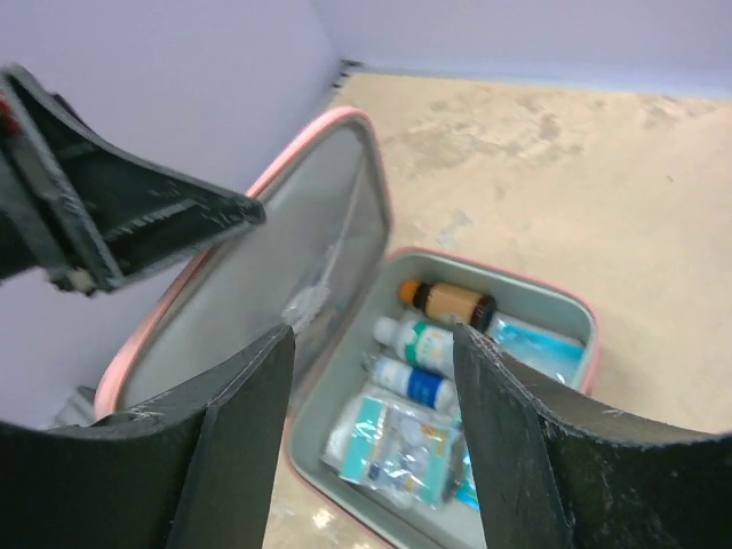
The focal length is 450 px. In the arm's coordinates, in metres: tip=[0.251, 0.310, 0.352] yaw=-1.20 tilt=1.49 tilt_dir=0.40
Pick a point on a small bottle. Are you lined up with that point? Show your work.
Small bottle: at (448, 303)
Going straight down, the gripper lands at: (513, 498)
Offset right in the picture ≈ -0.027 m
Offset up in the picture ≈ 0.177 m
Picture right, in the arm's axes = (cos(yaw), sin(yaw)) = (cos(-1.20), sin(-1.20)) = (0.362, -0.932)
Picture up, in the arm's axes = (-sin(yaw), cos(yaw)) = (0.932, 0.362)
Move = offset right × picture right + offset up × picture up = -0.027 × (0.362, -0.932) + 0.177 × (0.932, 0.362) = (0.155, 0.089) m
New position = tip + move = (0.251, 0.310) + (0.155, 0.089) = (0.406, 0.399) m
Length of the move = √(0.155² + 0.089²) = 0.179 m
Lined up (within 0.02 m)? 0.179 ≥ 0.02, so no
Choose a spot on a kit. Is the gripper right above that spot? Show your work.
Kit: at (374, 439)
Going straight down, the gripper lands at: (513, 498)
Offset right in the picture ≈ -0.116 m
Offset up in the picture ≈ 0.053 m
Picture right, in the arm's axes = (cos(yaw), sin(yaw)) = (cos(-1.20), sin(-1.20)) = (0.362, -0.932)
Picture up, in the arm's axes = (-sin(yaw), cos(yaw)) = (0.932, 0.362)
Move = offset right × picture right + offset up × picture up = -0.116 × (0.362, -0.932) + 0.053 × (0.932, 0.362) = (0.007, 0.127) m
New position = tip + move = (0.251, 0.310) + (0.007, 0.127) = (0.258, 0.437) m
Length of the move = √(0.007² + 0.127²) = 0.127 m
Lined up (within 0.02 m)? 0.127 ≥ 0.02, so no
